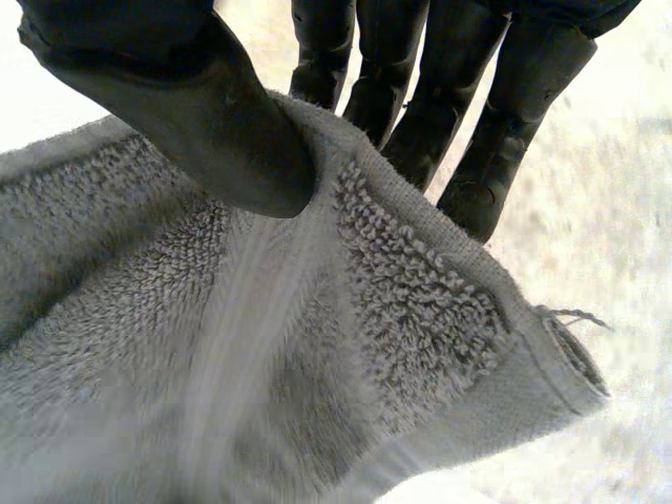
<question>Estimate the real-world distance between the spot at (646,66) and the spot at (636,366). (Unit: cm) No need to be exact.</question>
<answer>38 cm</answer>
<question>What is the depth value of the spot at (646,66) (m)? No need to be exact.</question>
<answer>0.52 m</answer>
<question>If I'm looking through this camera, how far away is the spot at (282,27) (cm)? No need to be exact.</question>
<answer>82 cm</answer>
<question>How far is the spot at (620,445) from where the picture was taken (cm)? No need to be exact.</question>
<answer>52 cm</answer>
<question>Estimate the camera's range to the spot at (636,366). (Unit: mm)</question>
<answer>522 mm</answer>
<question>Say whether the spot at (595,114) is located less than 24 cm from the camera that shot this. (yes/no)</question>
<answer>no</answer>
